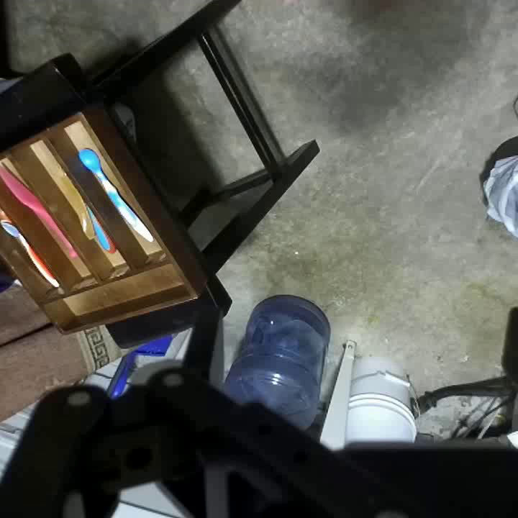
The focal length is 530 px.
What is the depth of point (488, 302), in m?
1.562
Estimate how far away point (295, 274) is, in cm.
164.3
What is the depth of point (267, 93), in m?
1.356
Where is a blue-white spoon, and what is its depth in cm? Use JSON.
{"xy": [87, 155], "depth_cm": 74.5}
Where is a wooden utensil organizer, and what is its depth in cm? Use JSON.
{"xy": [112, 285], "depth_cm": 86.2}
